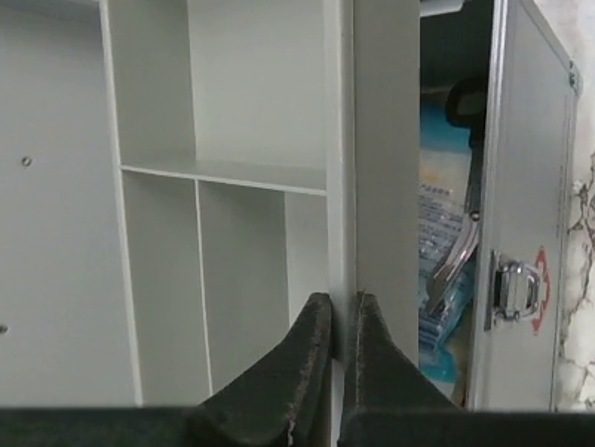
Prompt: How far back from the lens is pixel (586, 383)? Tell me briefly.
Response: About 282 mm from the camera.

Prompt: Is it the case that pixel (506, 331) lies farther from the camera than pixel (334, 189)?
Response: Yes.

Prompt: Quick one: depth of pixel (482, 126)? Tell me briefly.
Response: The depth is 308 mm.

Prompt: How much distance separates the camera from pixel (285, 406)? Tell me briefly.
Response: It's 80 mm away.

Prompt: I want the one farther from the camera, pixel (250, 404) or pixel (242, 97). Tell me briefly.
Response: I'd go with pixel (242, 97).

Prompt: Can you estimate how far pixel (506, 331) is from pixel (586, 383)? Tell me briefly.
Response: Roughly 102 mm.

